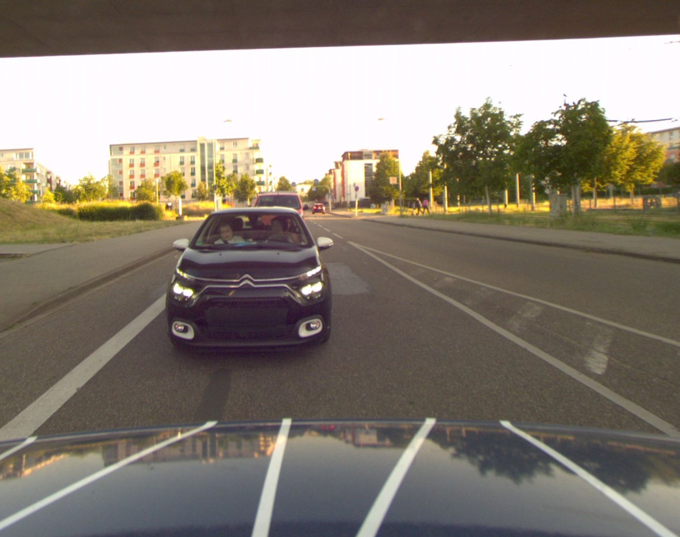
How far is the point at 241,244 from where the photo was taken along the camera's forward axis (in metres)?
6.51

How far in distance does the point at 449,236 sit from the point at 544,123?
23.7ft

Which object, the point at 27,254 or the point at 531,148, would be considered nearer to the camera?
the point at 27,254

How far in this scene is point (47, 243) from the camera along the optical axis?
14.7 m

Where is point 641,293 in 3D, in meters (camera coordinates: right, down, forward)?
(5.08, 0.34, 8.14)

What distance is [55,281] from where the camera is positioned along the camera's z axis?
7.99 metres

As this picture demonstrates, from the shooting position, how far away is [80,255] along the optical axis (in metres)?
11.7

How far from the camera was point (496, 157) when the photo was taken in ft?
84.3

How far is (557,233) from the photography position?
1848 centimetres

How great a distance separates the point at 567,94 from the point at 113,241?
25240 millimetres

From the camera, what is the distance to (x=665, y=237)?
15.5 meters

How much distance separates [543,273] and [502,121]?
18.9m

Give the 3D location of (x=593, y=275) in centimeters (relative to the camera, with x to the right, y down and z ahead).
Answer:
(527, 7, 988)

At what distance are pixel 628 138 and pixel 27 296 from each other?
2099 inches

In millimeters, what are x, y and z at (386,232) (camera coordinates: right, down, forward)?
(2191, -1880, 21764)

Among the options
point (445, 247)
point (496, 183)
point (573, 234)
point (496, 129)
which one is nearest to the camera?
point (445, 247)

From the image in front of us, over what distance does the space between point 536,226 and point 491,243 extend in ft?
18.9

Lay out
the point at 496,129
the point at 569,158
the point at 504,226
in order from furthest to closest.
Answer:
the point at 496,129 > the point at 504,226 > the point at 569,158

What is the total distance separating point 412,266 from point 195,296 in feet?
24.9

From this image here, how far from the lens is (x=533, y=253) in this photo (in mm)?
13551

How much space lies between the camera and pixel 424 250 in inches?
556

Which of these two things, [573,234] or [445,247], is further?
[573,234]
